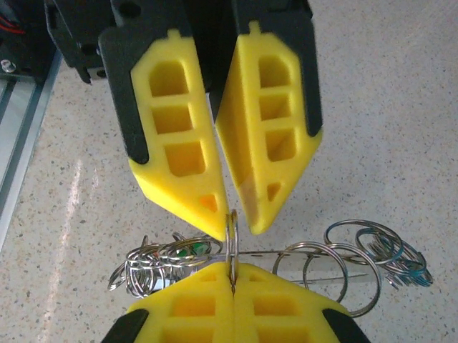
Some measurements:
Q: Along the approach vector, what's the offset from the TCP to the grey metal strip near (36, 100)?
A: 25.1 centimetres
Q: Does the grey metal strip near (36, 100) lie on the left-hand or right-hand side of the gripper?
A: Left
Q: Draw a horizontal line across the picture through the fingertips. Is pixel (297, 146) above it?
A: Yes
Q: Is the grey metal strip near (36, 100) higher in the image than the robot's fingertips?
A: Yes
